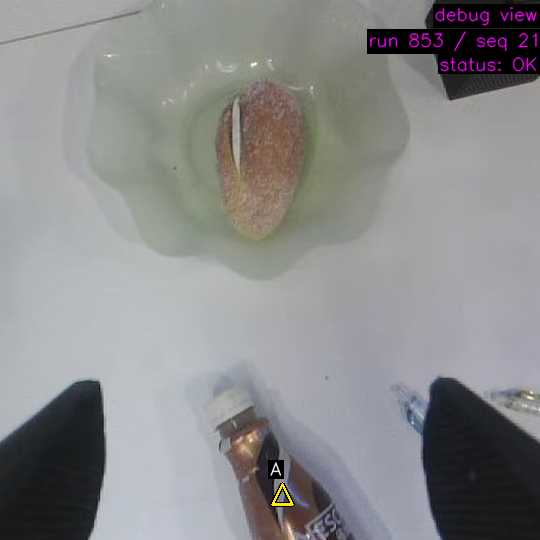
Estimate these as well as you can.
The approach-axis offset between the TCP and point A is 18.9 cm.
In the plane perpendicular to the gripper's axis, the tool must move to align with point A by 1.5 cm to the right and 19.0 cm down.
